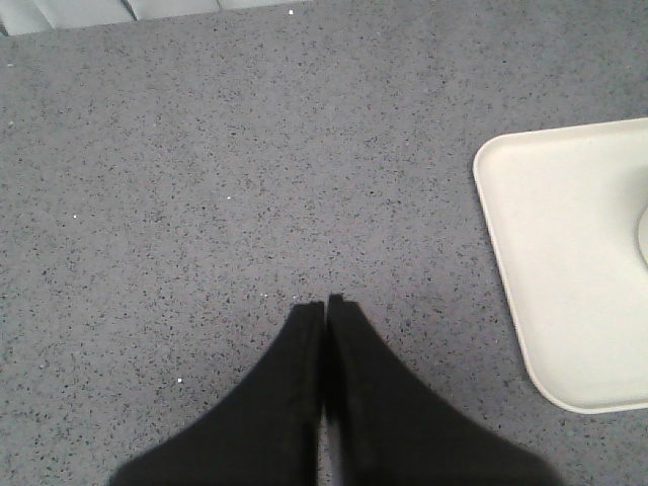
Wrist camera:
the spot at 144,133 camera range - 46 centimeters.
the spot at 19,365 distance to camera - 37 centimeters.
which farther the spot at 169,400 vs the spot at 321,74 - The spot at 321,74.
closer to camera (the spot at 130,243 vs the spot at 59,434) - The spot at 59,434.
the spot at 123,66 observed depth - 50 centimeters.
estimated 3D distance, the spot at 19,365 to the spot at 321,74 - 35 centimeters.
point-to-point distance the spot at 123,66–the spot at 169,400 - 33 centimeters.
